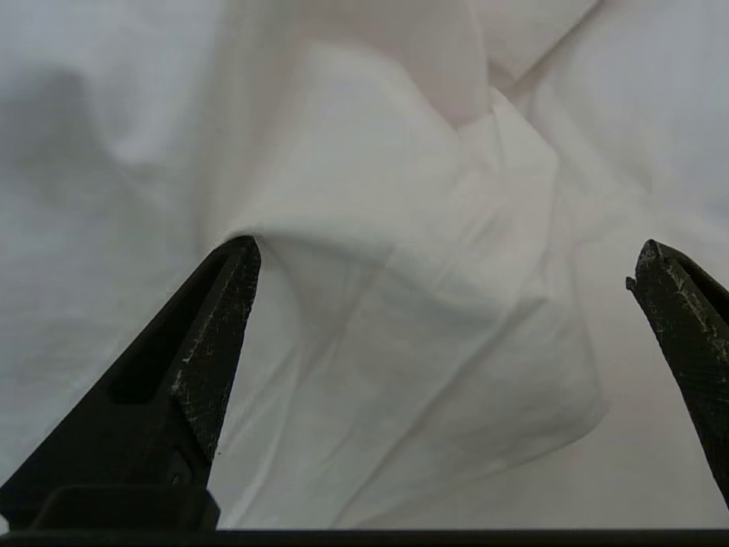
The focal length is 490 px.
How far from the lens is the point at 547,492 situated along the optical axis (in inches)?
6.52

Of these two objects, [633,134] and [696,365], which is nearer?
[696,365]

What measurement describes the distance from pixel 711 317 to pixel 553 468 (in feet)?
0.34

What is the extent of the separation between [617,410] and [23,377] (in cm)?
20.5

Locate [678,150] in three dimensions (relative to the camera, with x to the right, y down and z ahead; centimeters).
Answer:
(12.6, -5.0, 18.4)

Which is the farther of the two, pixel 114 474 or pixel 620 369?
pixel 620 369

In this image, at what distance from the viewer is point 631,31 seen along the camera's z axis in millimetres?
207

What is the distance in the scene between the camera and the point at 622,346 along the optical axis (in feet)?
0.56

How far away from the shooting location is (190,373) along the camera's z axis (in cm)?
8.3

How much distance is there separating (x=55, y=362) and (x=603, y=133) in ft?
0.74

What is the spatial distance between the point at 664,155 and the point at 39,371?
0.803 feet

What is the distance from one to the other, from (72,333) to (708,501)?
0.22m

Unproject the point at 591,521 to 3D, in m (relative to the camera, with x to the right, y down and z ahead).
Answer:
(0.078, 0.085, 0.159)

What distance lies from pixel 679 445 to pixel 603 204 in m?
0.09

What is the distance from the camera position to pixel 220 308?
0.323ft

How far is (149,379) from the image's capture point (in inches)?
3.39

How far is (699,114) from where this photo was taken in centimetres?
18.5

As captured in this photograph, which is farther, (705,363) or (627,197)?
(627,197)

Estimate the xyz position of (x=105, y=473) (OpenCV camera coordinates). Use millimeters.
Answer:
(-33, 26, 66)

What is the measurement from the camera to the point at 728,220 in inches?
6.72

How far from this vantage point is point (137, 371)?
0.08 meters
